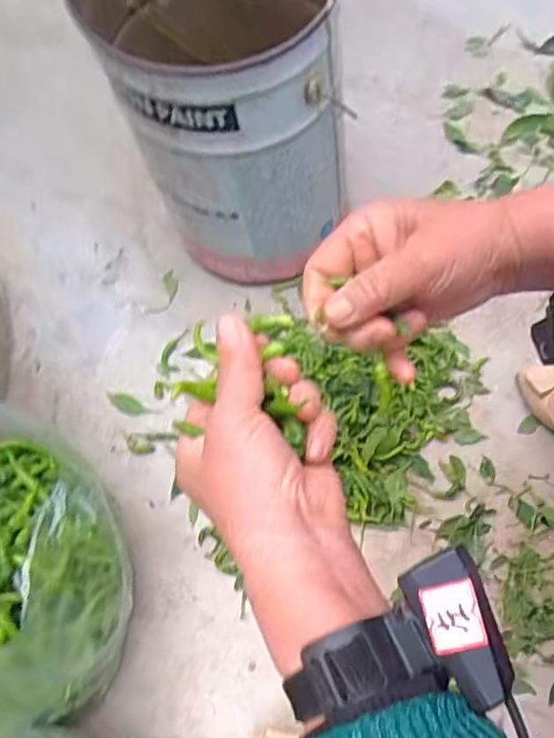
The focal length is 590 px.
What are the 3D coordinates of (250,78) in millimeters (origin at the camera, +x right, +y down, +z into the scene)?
(-16, -284, 716)

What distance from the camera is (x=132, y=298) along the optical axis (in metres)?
1.02

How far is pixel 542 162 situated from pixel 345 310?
33.94 inches

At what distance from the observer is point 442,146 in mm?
1083

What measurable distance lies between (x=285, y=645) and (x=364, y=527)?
56.1 cm

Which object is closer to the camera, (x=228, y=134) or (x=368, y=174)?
(x=228, y=134)

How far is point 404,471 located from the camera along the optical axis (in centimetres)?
80.5

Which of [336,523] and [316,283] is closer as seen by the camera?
[336,523]

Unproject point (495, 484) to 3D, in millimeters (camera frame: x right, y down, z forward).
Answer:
(307, 161, 778)

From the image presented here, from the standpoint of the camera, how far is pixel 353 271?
1.178 feet

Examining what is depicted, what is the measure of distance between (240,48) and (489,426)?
63.6cm

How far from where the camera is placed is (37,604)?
0.60m

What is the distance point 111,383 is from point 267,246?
0.31 meters

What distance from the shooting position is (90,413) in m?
0.93

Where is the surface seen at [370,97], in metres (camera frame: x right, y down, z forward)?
(0.176, -0.449, 1.157)

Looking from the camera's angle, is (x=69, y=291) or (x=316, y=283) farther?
(x=69, y=291)

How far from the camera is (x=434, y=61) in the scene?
3.751 feet

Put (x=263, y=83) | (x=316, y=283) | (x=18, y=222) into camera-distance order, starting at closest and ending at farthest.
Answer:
(x=316, y=283)
(x=263, y=83)
(x=18, y=222)

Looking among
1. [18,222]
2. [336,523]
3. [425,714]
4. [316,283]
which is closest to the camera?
[425,714]

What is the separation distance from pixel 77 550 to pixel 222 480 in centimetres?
48.0

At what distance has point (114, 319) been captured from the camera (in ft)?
3.33

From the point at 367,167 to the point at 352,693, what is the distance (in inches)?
37.45

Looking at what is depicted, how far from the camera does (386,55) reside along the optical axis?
3.776ft
